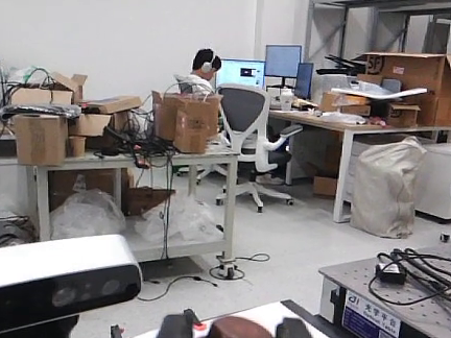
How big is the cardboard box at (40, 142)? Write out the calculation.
Actual size: about 22.2 cm
Endpoints: (40, 115), (40, 164)
Size in the image = 164 - 115 = 49 px
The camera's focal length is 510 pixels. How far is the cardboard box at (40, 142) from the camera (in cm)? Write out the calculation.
Distance = focal length * actual size / size in the image = 510 * 22.2 / 49 = 231.1 cm
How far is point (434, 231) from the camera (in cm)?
405.6
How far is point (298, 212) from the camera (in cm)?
441.0
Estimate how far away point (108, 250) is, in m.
0.193
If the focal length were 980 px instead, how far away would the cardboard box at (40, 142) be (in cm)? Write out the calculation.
Distance = focal length * actual size / size in the image = 980 * 22.2 / 49 = 444.0 cm
